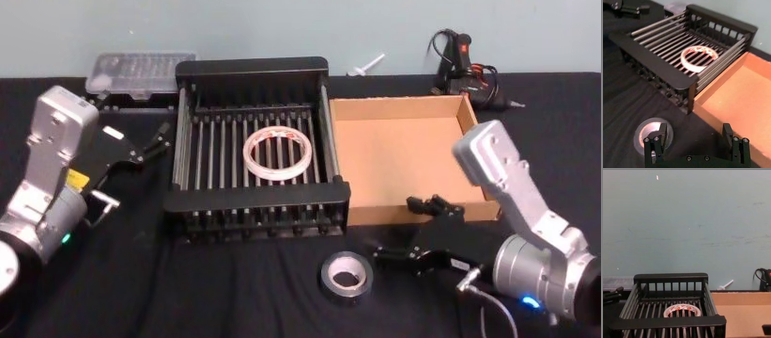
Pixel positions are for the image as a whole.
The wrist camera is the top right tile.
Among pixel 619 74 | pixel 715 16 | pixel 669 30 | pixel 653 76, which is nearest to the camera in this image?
pixel 653 76

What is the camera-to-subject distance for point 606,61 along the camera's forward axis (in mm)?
361

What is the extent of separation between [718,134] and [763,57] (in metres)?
0.280

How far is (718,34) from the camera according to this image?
15.66 inches

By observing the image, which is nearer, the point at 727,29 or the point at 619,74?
the point at 619,74

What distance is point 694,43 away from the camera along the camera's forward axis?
16.27 inches

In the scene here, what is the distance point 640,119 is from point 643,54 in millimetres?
117

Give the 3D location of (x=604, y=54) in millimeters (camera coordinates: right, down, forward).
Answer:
(-226, -82, 382)

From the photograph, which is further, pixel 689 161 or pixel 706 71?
pixel 706 71

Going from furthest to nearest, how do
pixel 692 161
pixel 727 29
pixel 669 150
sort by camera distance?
1. pixel 727 29
2. pixel 669 150
3. pixel 692 161

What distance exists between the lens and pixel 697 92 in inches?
9.58

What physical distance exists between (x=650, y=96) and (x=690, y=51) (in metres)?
0.164

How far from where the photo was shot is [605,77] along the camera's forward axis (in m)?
0.321

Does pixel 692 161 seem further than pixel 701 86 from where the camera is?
No

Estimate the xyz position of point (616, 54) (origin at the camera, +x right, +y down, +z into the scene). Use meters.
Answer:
(-0.192, -0.081, 0.382)

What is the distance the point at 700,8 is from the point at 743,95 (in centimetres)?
27.6

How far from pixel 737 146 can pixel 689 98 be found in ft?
0.328

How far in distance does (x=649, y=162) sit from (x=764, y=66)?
31.7cm

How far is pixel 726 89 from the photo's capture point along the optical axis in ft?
0.996

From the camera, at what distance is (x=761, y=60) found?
0.323 m

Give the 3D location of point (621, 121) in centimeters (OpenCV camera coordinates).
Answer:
(-11.7, 6.8, 24.8)

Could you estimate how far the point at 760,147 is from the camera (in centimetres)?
22.1

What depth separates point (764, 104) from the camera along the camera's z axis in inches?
11.01
